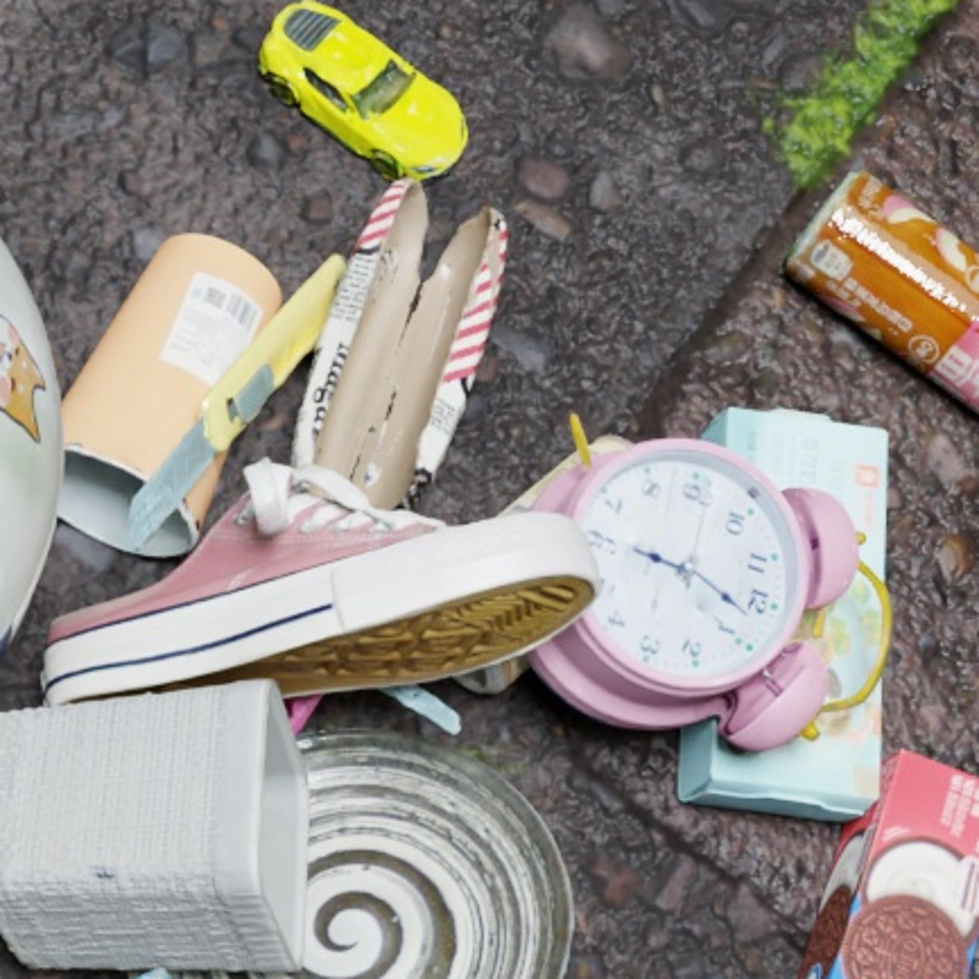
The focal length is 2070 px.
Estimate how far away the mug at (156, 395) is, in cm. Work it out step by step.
Opposite edges: (210, 234), (103, 545)
True span ≈ 13.9 cm
Span in pixels = √((210 - 103)² + (545 - 234)²) = 329 px
Distance from the camera = focal length × true span / span in pixels = 2070 × 13.9 / 329 = 87.5 cm
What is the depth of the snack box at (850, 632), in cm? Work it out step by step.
Opposite edges: (806, 411), (772, 815)
True span ≈ 17.6 cm
Span in pixels = √((806 - 772)² + (815 - 411)²) = 405 px
Distance from the camera = focal length × true span / span in pixels = 2070 × 17.6 / 405 = 90.0 cm
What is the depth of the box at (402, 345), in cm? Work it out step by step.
Opposite edges: (489, 207), (387, 502)
True span ≈ 13.5 cm
Span in pixels = √((489 - 387)² + (502 - 207)²) = 312 px
Distance from the camera = focal length × true span / span in pixels = 2070 × 13.5 / 312 = 89.6 cm
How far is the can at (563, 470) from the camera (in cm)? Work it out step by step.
Opposite edges: (600, 435), (479, 694)
True span ≈ 12.2 cm
Span in pixels = √((600 - 479)² + (694 - 435)²) = 286 px
Distance from the camera = focal length × true span / span in pixels = 2070 × 12.2 / 286 = 88.3 cm
